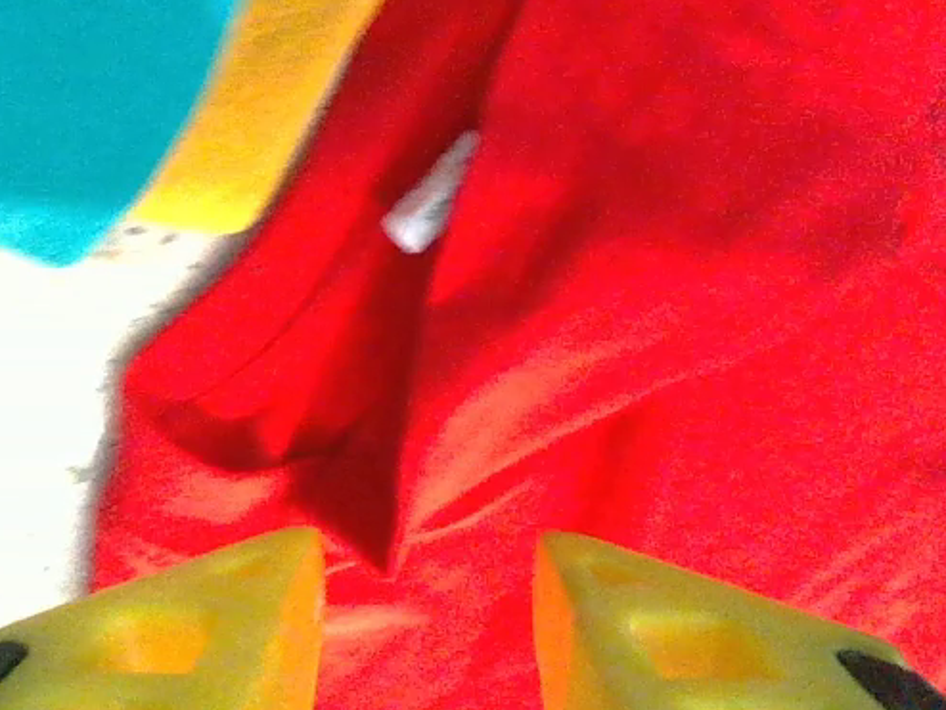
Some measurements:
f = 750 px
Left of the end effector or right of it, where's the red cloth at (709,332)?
From what I can see, right.

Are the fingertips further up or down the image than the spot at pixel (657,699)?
In the image, the fingertips appear further up.

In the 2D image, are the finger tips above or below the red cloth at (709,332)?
In the 2D image, the finger tips are below the red cloth at (709,332).

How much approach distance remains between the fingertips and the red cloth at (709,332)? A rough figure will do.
Around 9 cm to go.

